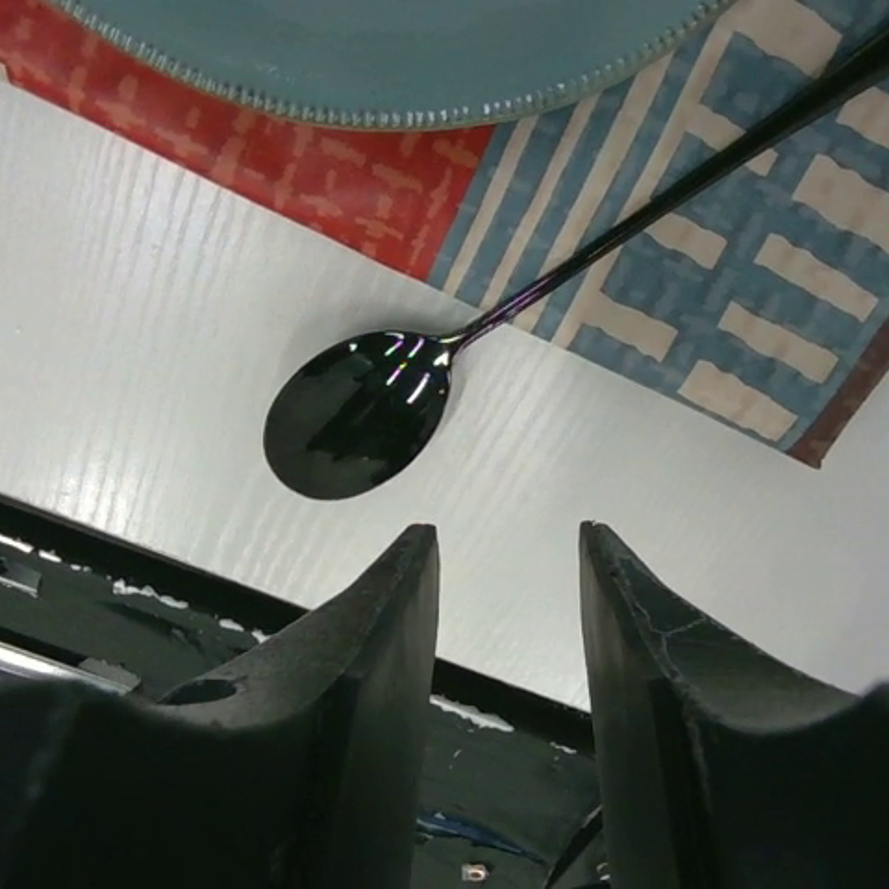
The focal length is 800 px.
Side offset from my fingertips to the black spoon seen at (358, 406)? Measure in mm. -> left: 40
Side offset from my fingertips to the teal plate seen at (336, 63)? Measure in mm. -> left: 37
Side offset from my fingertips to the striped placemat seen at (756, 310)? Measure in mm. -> right: 64
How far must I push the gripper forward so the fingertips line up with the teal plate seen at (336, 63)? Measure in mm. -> 91
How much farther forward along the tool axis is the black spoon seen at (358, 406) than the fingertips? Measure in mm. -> 61
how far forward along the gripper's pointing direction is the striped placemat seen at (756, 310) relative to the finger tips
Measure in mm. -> 76
